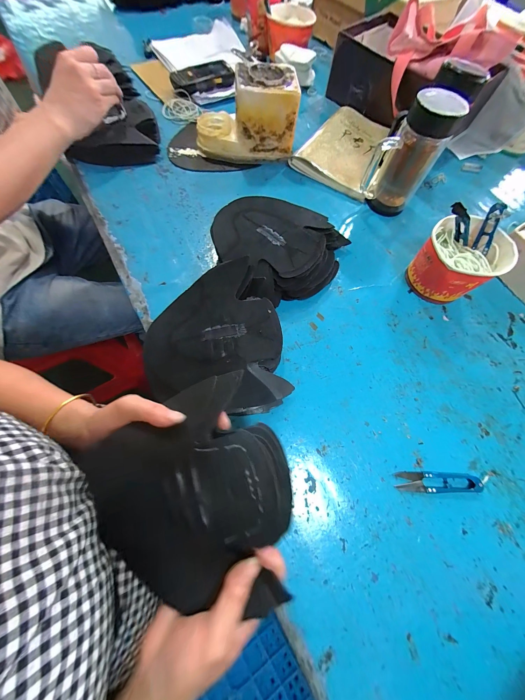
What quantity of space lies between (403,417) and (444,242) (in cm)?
28.9

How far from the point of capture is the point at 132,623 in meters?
0.23

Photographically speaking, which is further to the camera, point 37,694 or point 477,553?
point 477,553

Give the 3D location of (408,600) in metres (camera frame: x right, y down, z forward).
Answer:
(0.157, 0.270, 0.254)

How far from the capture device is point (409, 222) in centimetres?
47.6

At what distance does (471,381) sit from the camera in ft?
1.16

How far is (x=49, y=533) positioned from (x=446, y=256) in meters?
0.53

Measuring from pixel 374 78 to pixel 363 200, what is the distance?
0.35 meters

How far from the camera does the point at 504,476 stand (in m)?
0.31

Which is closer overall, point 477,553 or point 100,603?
point 100,603

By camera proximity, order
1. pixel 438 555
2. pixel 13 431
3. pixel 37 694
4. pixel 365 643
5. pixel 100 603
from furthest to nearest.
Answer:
pixel 438 555 > pixel 365 643 > pixel 13 431 > pixel 100 603 > pixel 37 694

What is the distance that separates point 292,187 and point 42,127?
1.384 ft

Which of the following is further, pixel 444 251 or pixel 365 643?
pixel 444 251

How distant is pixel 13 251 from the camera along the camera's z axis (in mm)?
508

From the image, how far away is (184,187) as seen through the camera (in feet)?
1.52

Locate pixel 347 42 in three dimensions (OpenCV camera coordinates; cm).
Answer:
(20.7, -74.9, 57.4)

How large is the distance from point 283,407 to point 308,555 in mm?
162

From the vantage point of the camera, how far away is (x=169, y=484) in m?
0.21

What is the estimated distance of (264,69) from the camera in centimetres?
44.0

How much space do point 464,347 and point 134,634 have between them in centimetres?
54.9

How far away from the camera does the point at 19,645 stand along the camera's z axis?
12.8cm

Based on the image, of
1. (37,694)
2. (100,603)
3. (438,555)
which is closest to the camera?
(37,694)

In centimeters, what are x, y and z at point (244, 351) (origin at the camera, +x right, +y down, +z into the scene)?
(-2.3, 0.2, 30.5)
